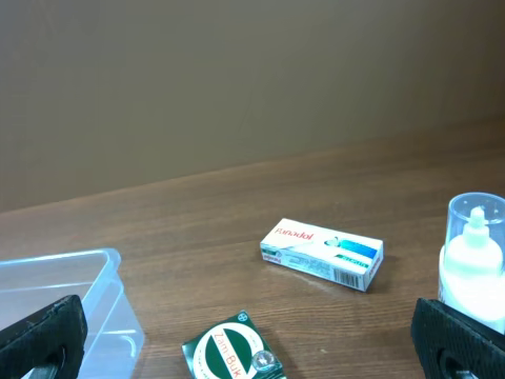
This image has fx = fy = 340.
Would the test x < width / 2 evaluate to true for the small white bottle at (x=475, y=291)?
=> no
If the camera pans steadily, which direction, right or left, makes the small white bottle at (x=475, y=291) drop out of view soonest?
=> left
